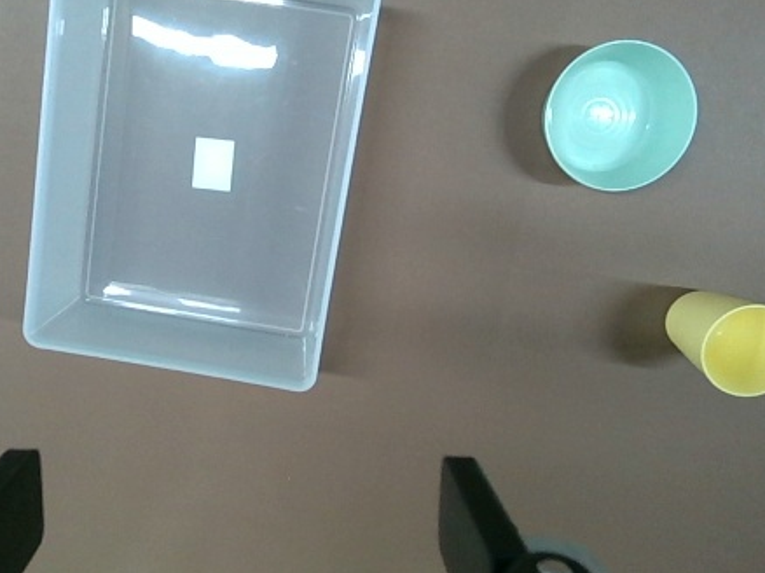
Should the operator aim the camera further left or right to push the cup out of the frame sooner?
left

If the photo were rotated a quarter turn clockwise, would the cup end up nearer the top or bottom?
bottom

